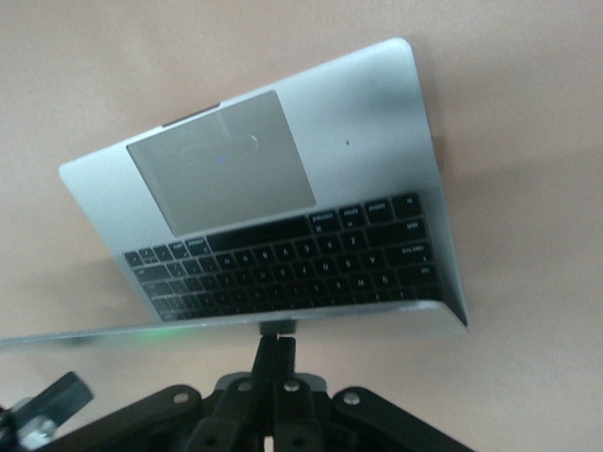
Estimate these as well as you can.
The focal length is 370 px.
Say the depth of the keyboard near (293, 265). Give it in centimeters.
Roughly 29.4 cm.
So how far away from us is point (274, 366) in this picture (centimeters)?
Maybe 13.2 cm.
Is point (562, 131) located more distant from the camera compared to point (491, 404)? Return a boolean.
False
